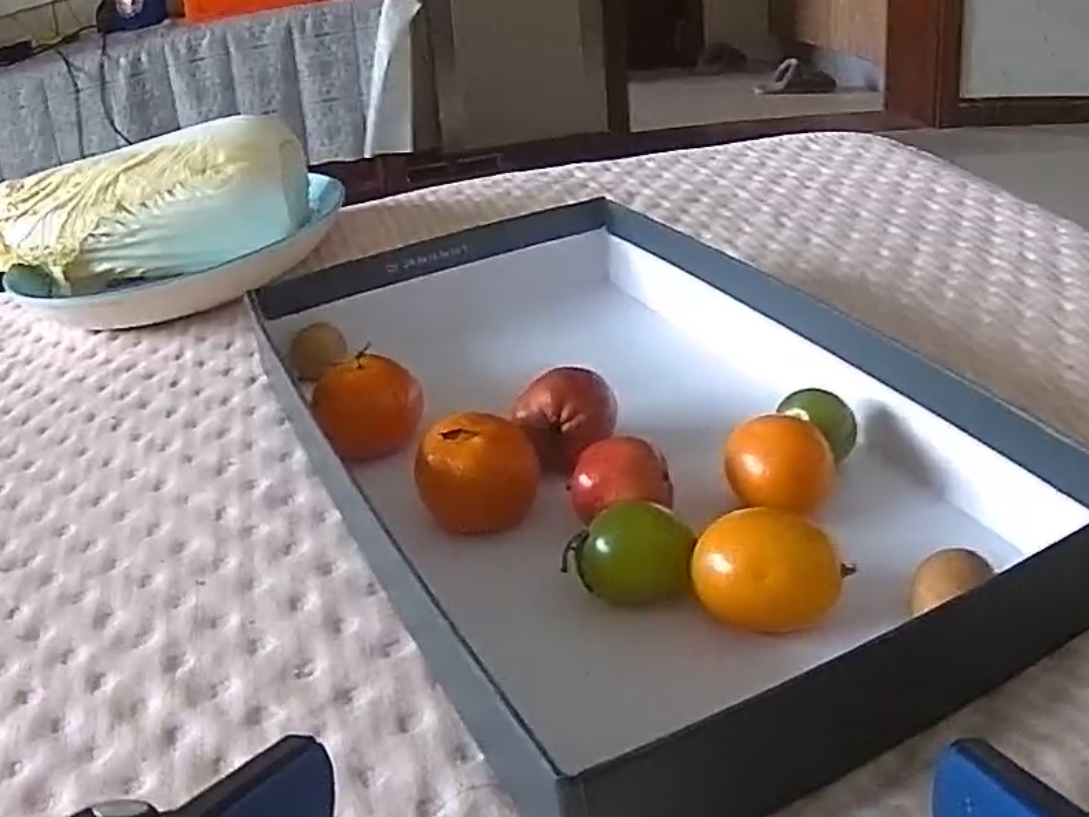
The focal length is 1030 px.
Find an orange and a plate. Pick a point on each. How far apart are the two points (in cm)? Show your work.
Orange: pixel (474, 466), depth ≈ 30.0 cm
Plate: pixel (139, 305), depth ≈ 46.0 cm
Offset in the image plane ≈ 21.8 cm
Depth offset = 46.0 − 30.0 = 16.0 cm
Distance = √(offset in the image plane² + depth offset²) = √(21.8² + 16.0²) = 27.0 cm
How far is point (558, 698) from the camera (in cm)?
25.6
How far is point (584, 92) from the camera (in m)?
2.230
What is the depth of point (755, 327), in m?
0.389
